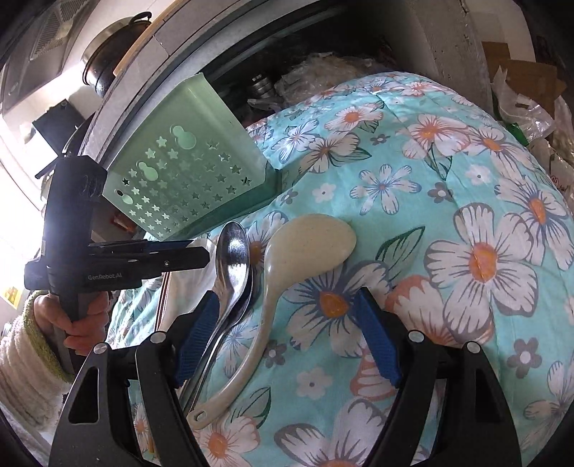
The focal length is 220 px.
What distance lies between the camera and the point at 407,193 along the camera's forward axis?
117 mm

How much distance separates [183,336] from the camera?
7.4 centimetres

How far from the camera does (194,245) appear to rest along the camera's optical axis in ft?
0.700

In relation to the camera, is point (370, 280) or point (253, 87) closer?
point (370, 280)

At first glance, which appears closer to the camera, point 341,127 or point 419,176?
point 419,176

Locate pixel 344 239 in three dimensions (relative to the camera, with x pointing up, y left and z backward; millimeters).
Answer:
(-1, -33, -121)

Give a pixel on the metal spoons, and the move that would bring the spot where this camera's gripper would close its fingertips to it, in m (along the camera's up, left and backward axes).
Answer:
[233, 252], offset (0.025, 0.040, -0.038)

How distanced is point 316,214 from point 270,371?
0.316ft

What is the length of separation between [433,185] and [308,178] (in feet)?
0.334

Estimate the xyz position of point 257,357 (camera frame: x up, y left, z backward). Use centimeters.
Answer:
(-7.1, 1.6, -11.7)

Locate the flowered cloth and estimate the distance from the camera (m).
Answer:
(466, 180), 0.094 m

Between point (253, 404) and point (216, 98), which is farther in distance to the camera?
point (216, 98)

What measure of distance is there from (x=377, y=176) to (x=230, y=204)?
145mm

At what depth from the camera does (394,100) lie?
0.621 feet

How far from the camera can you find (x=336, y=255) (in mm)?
117

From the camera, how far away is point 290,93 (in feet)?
1.342

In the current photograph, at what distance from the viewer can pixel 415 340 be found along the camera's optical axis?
0.063 meters

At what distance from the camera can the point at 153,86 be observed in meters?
0.272

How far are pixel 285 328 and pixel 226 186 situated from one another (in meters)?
0.147
